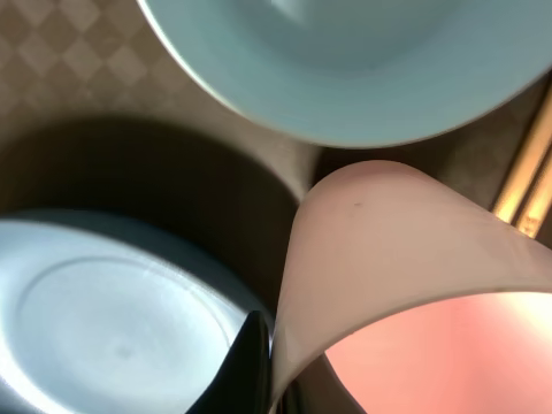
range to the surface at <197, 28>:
0.110 m
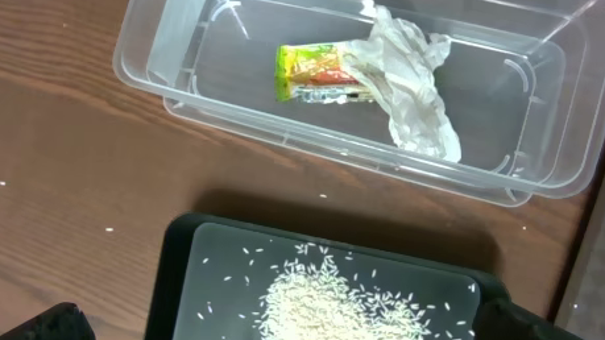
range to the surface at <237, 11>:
0.405 m
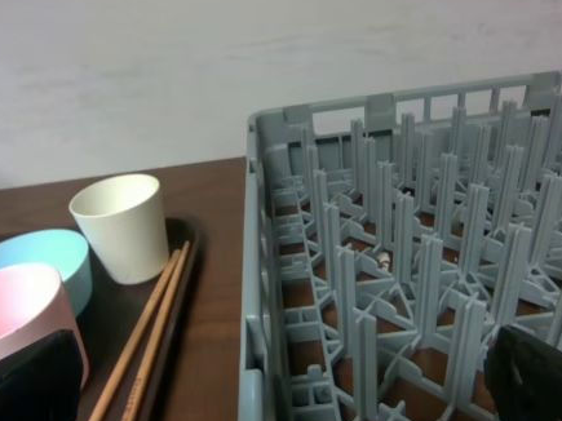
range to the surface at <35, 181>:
0.622 m
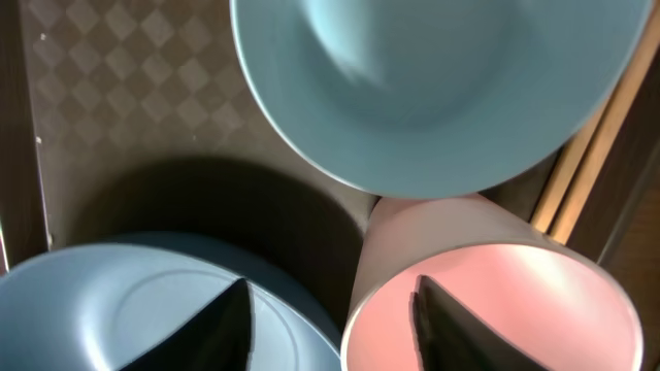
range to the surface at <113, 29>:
0.154 m
